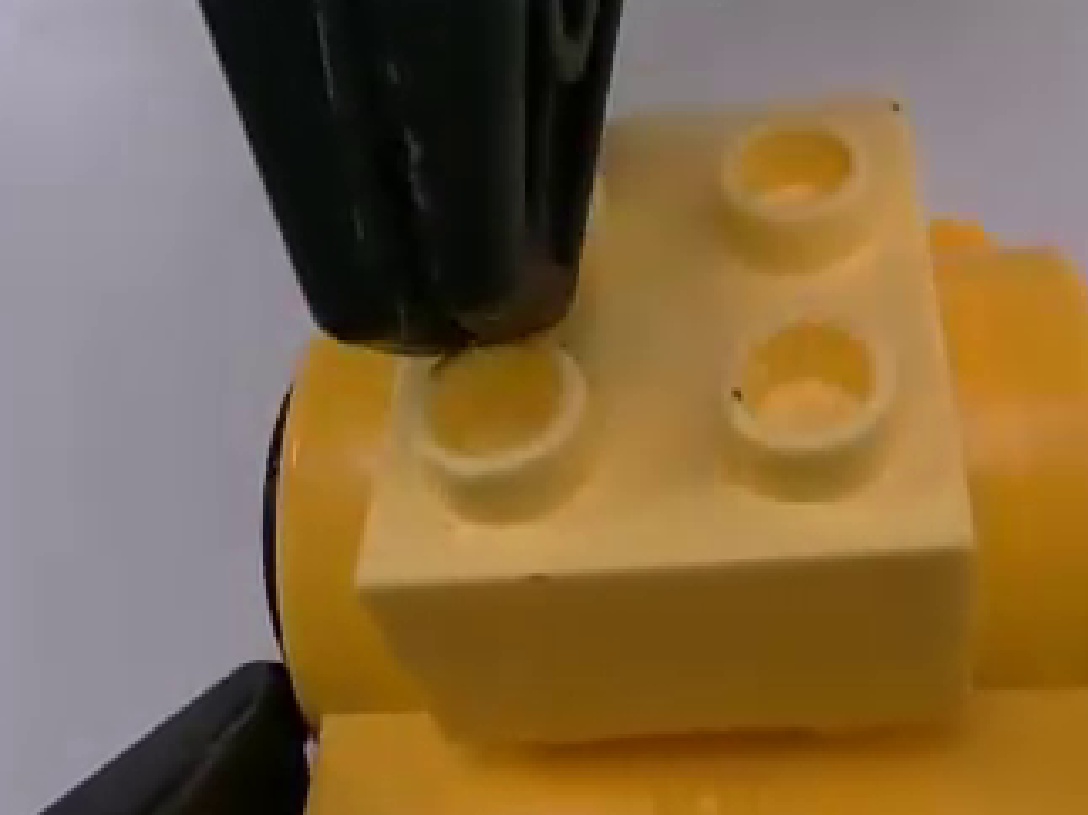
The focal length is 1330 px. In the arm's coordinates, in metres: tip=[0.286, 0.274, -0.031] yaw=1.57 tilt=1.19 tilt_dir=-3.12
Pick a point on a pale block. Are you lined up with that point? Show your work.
Pale block: at (685, 601)
Spot straight below the gripper: (728, 732)
Offset right in the image ≈ -0.001 m
Offset up in the image ≈ -0.003 m
Image right, in the arm's axes = (cos(yaw), sin(yaw)) = (cos(1.57), sin(1.57)) = (0.001, 1.000)
Image up, in the arm's axes = (-sin(yaw), cos(yaw)) = (-1.000, 0.001)
Move = offset right × image right + offset up × image up = -0.001 × (0.001, 1.000) + (-0.003) × (-1.000, 0.001) = (0.003, -0.001) m
Target = tip + move = (0.286, 0.274) + (0.003, -0.001) = (0.289, 0.273) m
Length of the move = √(0.003² + (-0.001)²) = 0.003 m
Lined up (within 0.02 m)? 0.003 < 0.02, so yes
